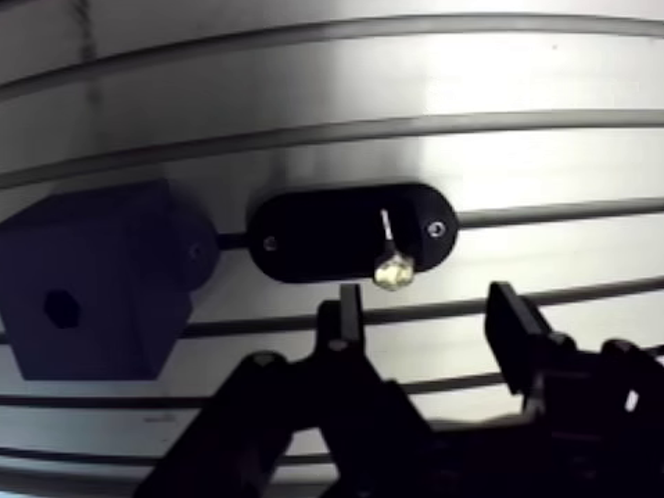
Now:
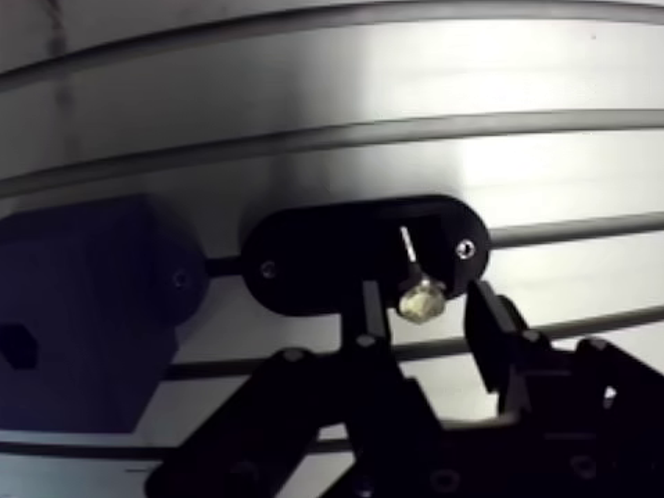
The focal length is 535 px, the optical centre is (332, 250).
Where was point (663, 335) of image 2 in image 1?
[618, 309]
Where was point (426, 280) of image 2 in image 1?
[397, 256]
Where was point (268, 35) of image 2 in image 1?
[271, 46]
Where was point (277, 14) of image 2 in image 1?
[279, 27]
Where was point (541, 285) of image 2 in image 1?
[503, 261]
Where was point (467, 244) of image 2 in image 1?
[438, 225]
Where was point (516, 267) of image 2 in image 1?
[481, 244]
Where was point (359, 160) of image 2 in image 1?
[348, 153]
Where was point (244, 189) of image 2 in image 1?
[251, 176]
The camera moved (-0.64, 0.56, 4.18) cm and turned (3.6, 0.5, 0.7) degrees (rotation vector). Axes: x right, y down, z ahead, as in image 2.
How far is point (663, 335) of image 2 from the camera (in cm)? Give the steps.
Match in image 1: (618, 309)
Lens distortion: too large to triangulate
Depth by eye: about 24.0 cm
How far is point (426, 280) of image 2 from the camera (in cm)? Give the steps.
Match in image 1: (397, 256)
Lens distortion: small
With the camera's turn undone = (397, 256) rotated by (-3.6, -0.5, -0.7) degrees = (393, 289)
Disparity in x = 393 - 426 = -33 px
Pixels from centre = 393 - 332 = 61 px
Depth = (focal length * move right - pixels from centre * move ahead) / disparity = (535 * (-0.64) - 61 * 4.18) / (-33) = (-342.4 - 254.98) / (-33) = -597.38 / (-33) = 18.1 cm
